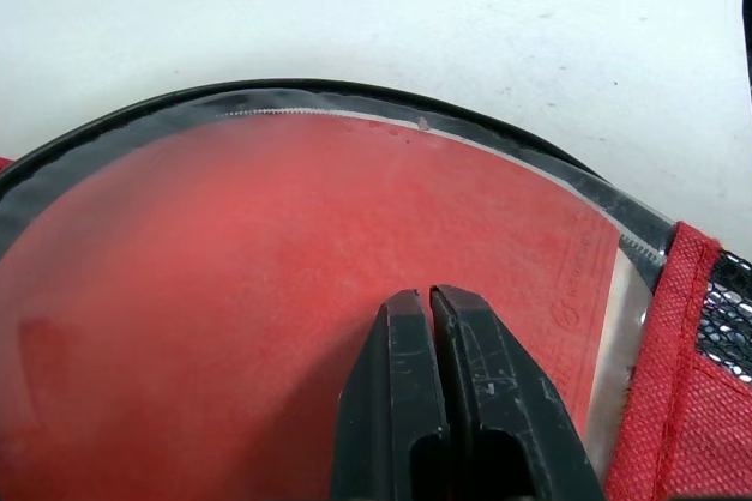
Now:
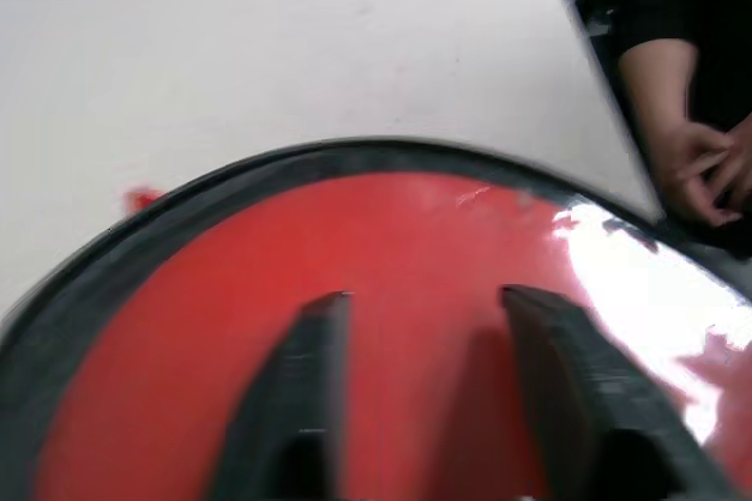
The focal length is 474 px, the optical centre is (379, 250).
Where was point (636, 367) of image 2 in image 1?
on the gripper
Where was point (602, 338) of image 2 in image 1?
on the gripper
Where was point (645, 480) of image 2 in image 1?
on the gripper
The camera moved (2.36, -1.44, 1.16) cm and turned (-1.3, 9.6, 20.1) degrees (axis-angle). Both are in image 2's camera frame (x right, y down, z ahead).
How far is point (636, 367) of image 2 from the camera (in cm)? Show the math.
Match in image 1: it moves with the camera, so can't triangulate
Depth by eye ≈ 7.2 cm
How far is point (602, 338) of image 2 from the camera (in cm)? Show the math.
Match in image 1: it moves with the camera, so can't triangulate
Depth by eye ≈ 7.8 cm
